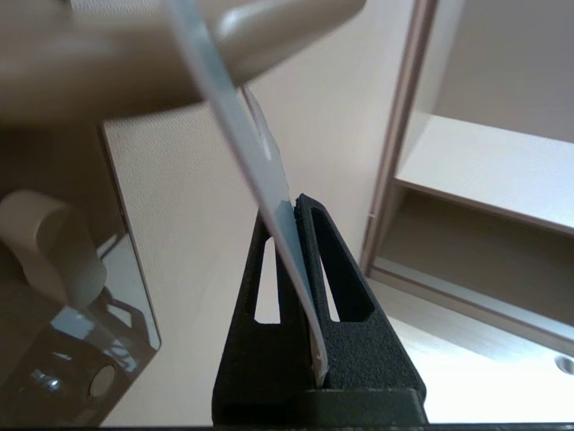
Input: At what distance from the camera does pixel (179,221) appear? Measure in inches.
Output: approximately 10.9 in
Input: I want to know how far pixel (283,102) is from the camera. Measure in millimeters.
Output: approximately 388 mm
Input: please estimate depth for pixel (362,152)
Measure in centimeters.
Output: approximately 80.9 cm
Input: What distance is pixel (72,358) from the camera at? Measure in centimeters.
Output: approximately 19.3 cm
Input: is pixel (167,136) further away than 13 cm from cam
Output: yes
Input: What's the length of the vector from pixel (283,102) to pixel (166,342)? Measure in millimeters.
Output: approximately 249 mm
